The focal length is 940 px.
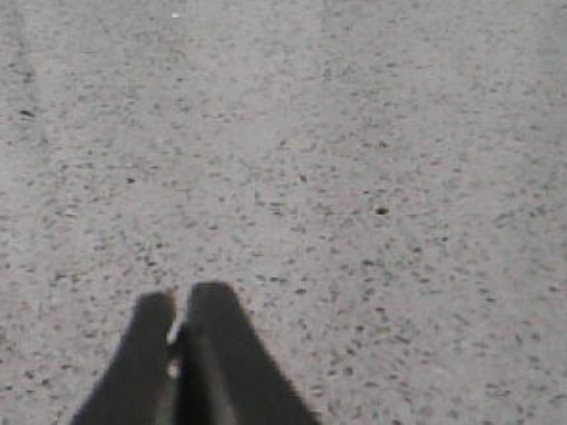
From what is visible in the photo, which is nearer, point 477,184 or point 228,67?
point 477,184

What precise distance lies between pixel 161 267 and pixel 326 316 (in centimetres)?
4.5

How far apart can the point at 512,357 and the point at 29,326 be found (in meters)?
0.113

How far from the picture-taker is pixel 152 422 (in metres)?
0.084

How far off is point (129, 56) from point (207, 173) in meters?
0.090

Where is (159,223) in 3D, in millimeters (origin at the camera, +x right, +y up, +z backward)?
(-35, -3, -265)

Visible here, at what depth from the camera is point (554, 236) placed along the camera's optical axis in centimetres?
26.9

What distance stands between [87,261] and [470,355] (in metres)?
0.099

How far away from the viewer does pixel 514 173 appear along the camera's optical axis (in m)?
0.294

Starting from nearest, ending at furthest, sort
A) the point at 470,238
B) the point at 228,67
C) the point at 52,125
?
1. the point at 470,238
2. the point at 52,125
3. the point at 228,67

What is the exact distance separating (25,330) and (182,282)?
4.2cm

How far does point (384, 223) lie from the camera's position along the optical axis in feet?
0.885

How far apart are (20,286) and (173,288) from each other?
0.130ft

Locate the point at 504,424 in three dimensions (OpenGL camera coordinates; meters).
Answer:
(0.046, -0.044, -0.212)

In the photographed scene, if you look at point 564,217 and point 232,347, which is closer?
point 232,347

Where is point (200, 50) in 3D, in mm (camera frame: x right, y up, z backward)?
(-32, 62, -360)

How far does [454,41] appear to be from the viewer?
14.63 inches

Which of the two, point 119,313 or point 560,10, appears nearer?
point 119,313

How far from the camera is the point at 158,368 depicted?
9.3cm

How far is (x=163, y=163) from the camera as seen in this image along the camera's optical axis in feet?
0.954

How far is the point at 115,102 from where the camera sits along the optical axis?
0.323 m

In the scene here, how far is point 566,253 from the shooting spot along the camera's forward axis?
26.2 cm

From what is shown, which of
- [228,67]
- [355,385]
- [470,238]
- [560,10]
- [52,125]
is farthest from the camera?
[560,10]
